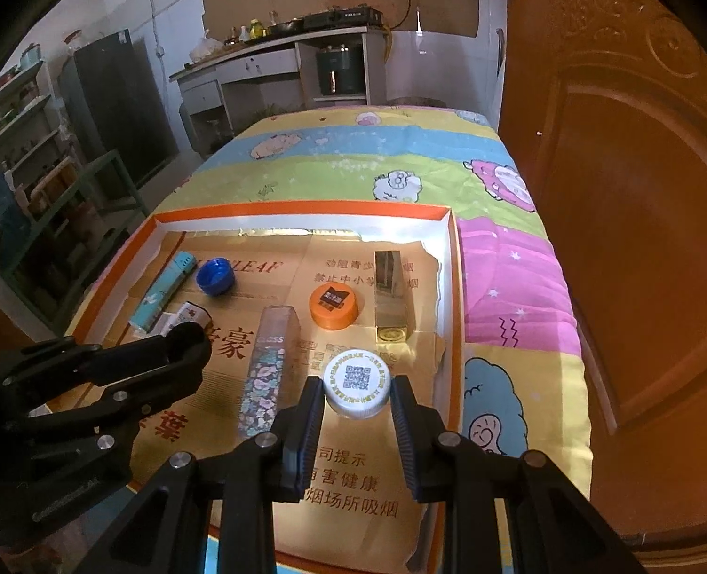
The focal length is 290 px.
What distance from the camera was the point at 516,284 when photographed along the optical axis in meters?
0.189

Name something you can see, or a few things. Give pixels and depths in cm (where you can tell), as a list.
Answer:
- bright cartoon-sheep bedspread (409,170): 30.4 cm
- QR code (359,381): 11.5 cm
- brown carved door (620,216)

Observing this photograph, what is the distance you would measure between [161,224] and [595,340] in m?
0.634

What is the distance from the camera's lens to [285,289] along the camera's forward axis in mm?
203

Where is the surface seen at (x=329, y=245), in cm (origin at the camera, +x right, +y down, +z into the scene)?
(-1.9, -3.3, 22.8)

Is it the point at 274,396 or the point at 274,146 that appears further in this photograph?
the point at 274,146

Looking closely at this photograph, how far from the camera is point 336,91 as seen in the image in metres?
1.240

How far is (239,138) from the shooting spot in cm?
48.9

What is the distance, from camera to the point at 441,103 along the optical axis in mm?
1272

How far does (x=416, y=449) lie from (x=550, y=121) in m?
0.568

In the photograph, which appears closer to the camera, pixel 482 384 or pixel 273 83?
pixel 482 384

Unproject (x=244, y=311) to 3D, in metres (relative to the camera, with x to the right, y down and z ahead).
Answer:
(-0.077, 0.017, 0.193)

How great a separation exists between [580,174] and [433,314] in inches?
16.11

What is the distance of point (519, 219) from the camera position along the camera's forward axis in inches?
9.35

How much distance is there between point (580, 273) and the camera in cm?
38.0

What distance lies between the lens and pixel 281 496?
0.206 feet

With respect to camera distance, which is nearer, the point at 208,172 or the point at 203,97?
the point at 208,172

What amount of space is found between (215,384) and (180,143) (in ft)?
9.478
